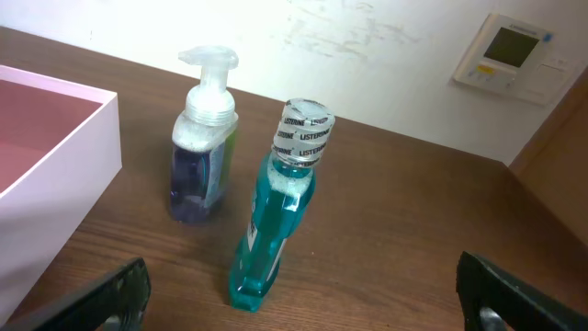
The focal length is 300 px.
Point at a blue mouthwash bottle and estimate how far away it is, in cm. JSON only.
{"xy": [285, 188], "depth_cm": 18.4}
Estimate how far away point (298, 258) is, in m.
0.308
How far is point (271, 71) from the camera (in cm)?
58.1
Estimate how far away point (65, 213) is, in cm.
24.1
